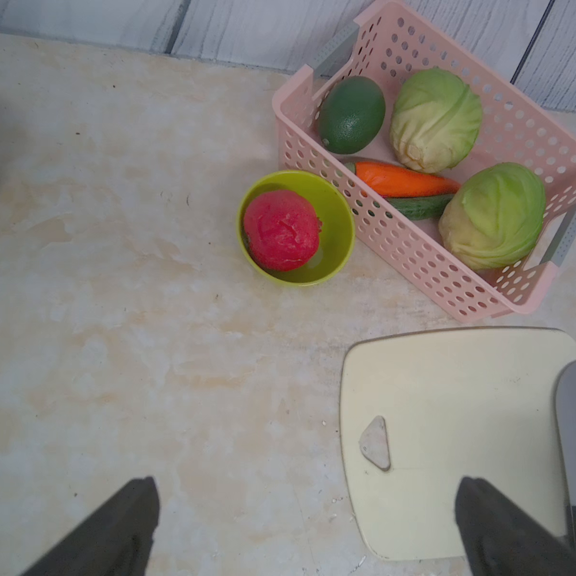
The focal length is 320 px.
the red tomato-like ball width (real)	6.6 cm.
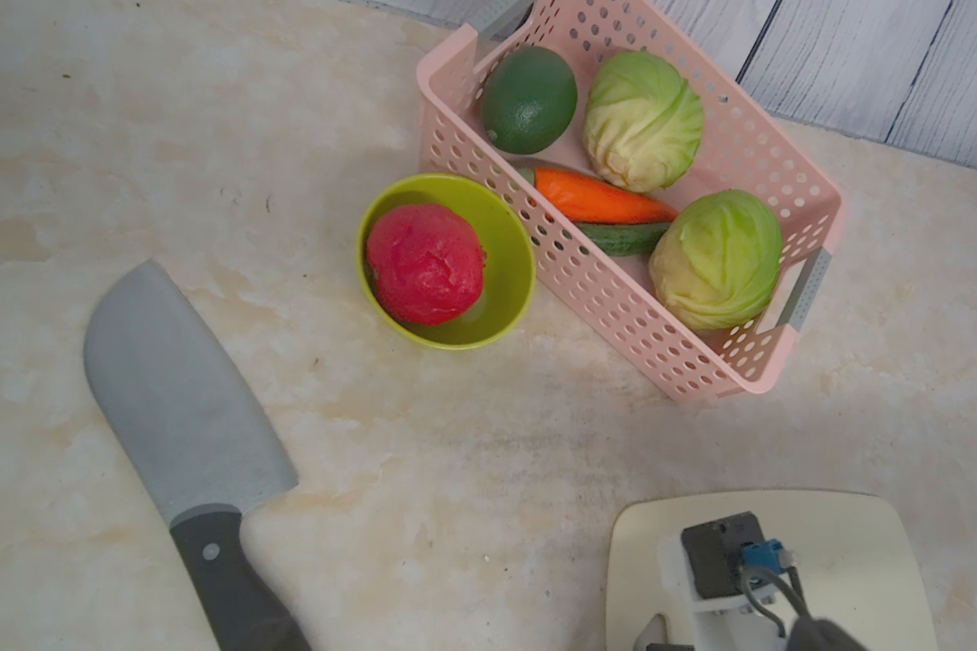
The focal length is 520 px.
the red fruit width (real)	6.6 cm.
